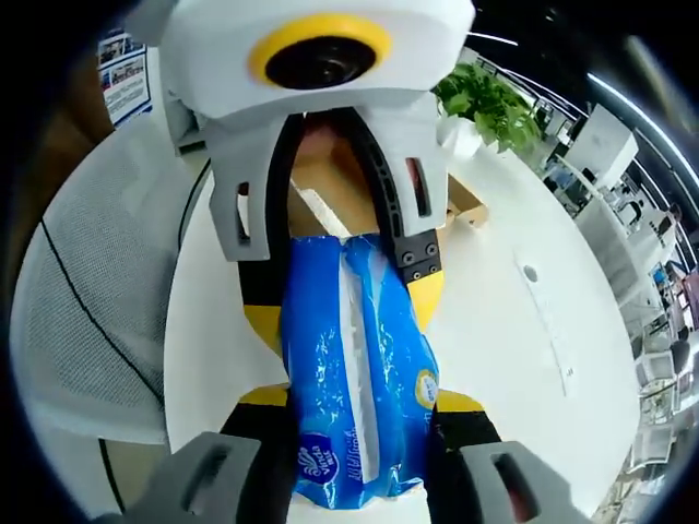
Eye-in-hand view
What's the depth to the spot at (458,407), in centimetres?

7.9cm

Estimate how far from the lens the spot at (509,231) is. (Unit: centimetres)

41.8cm

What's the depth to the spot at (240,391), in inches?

7.6in

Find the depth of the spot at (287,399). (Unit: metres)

0.083m

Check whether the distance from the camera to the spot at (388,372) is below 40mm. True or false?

false

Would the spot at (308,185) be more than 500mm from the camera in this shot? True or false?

false

